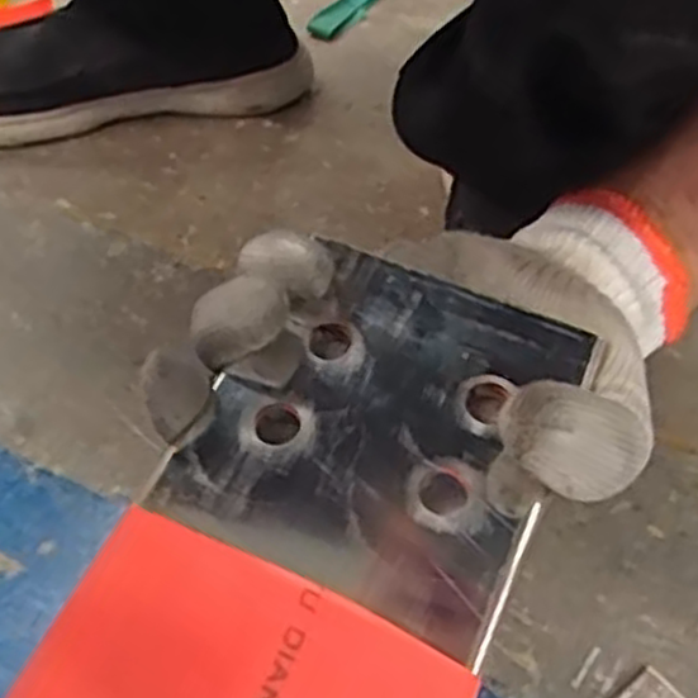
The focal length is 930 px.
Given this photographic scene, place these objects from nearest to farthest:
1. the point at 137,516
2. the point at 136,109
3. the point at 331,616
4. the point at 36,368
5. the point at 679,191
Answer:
1. the point at 331,616
2. the point at 137,516
3. the point at 679,191
4. the point at 36,368
5. the point at 136,109

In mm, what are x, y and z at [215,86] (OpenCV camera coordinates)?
(-86, -170, 591)

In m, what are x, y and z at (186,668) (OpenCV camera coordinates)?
(-0.038, 0.074, 0.219)

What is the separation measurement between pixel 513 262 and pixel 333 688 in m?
0.143

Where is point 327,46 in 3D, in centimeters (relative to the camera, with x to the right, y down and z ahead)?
(-1.6, -22.5, 67.9)

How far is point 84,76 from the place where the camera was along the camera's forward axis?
0.557 m

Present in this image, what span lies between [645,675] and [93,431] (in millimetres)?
249

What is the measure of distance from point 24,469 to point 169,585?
20.2cm

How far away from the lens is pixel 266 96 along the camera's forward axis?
605 mm

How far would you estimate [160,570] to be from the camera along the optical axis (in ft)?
0.766

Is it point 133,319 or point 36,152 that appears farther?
point 36,152

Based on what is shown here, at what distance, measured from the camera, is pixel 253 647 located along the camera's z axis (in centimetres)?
21.9

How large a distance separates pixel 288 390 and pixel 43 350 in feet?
0.776

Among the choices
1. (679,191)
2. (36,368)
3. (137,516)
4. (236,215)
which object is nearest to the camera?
(137,516)

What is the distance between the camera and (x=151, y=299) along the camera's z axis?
1.579ft

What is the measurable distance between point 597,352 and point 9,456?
0.267 m

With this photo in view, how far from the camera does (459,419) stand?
259mm

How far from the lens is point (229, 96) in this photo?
1.956 ft

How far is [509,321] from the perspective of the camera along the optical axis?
275 mm

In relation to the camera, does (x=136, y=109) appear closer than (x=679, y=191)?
No

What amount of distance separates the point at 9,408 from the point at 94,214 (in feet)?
0.471

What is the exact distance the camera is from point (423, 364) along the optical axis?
0.269m

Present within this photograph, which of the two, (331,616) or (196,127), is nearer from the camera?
(331,616)
